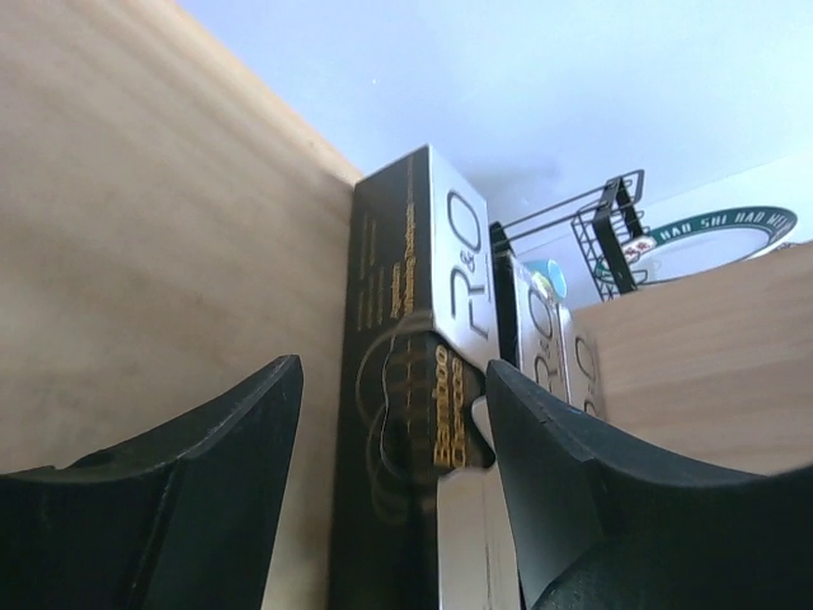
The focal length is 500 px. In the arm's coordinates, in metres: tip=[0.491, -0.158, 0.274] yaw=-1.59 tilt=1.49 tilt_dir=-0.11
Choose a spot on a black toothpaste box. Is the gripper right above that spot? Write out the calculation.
Black toothpaste box: at (422, 339)
Spot straight below the gripper: (311, 397)
Gap right in the picture ≈ 0.013 m
Gap up in the picture ≈ 0.016 m
Picture right, in the arm's axes = (cos(yaw), sin(yaw)) = (cos(-1.59), sin(-1.59)) = (-0.019, -1.000)
Picture up, in the arm's axes = (-sin(yaw), cos(yaw)) = (1.000, -0.019)
Move = gap right × picture right + gap up × picture up = 0.013 × (-0.019, -1.000) + 0.016 × (1.000, -0.019) = (0.016, -0.013) m
Goal = tip + move = (0.491, -0.158) + (0.016, -0.013) = (0.507, -0.171) m
Distance to move = √(0.016² + (-0.013)²) = 0.021 m
Lined up (within 0.02 m)? 0.021 ≥ 0.02, so no
